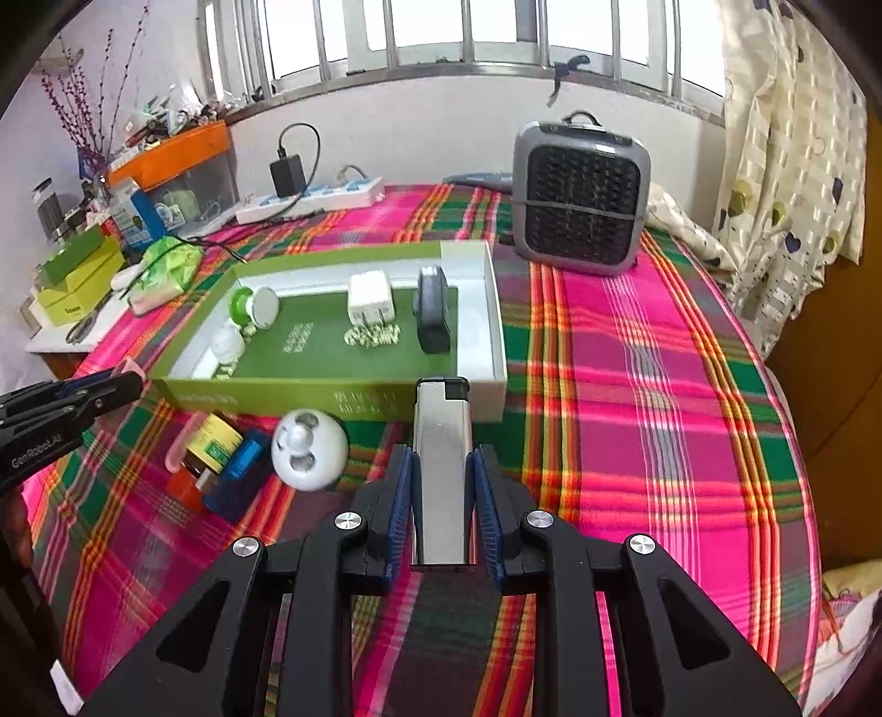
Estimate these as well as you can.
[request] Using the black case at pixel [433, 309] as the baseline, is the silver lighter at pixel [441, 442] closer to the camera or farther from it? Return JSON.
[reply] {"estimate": "closer"}
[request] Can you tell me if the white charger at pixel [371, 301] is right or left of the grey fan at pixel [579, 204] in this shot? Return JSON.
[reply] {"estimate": "left"}
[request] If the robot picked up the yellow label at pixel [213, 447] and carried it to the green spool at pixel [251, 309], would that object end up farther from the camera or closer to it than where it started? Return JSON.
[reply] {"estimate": "farther"}
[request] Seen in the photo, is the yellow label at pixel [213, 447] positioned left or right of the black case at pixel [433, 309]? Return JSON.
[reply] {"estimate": "left"}
